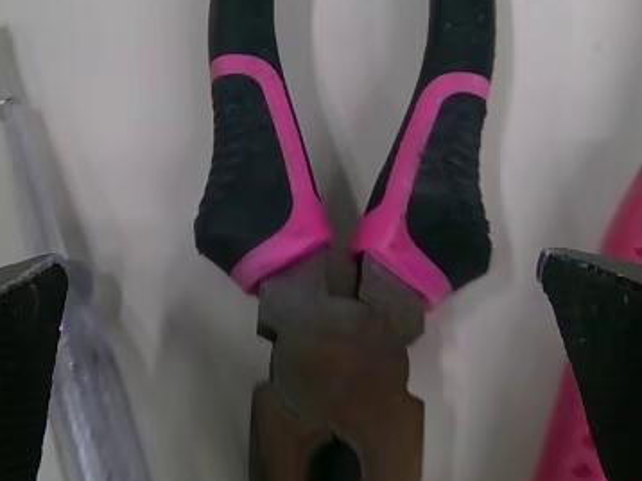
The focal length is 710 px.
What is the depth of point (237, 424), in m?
0.117
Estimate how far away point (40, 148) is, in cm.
13.6
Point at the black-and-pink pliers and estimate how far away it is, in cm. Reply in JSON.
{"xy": [336, 417], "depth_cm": 10.2}
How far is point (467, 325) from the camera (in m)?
0.124
